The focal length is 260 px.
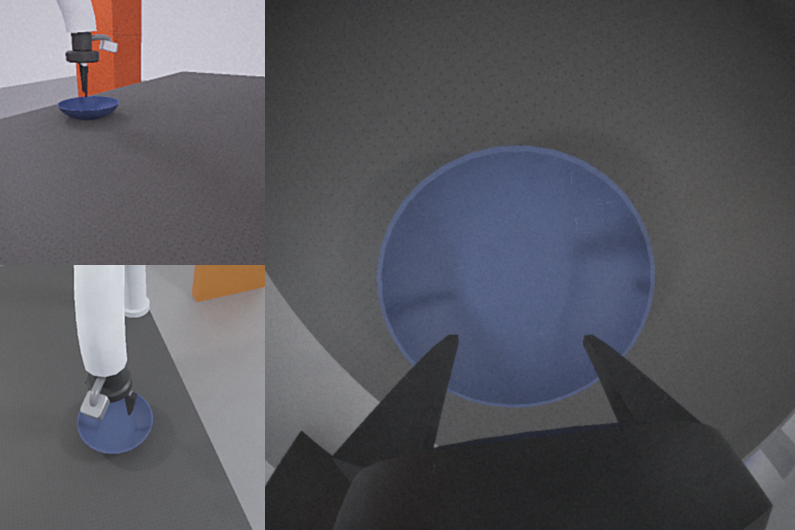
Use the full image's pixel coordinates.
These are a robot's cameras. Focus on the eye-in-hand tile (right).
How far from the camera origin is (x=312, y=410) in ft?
3.478

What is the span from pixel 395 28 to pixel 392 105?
0.224 ft

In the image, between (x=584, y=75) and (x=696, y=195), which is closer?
(x=584, y=75)

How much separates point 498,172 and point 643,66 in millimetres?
141

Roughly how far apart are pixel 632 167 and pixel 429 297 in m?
0.163

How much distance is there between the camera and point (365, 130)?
0.135 meters

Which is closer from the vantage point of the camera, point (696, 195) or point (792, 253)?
point (696, 195)

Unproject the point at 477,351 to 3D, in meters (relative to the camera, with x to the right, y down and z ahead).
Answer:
(-0.037, 0.062, 0.175)

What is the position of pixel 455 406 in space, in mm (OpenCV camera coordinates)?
(-66, 130, 204)

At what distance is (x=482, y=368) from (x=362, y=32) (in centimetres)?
27.6

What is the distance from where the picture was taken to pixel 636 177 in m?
0.162

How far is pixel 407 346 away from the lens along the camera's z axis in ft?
0.473

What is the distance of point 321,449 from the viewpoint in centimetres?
116.2

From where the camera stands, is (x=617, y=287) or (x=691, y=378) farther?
(x=691, y=378)

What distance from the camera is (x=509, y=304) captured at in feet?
0.574

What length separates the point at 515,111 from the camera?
143mm

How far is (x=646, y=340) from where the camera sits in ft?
0.658
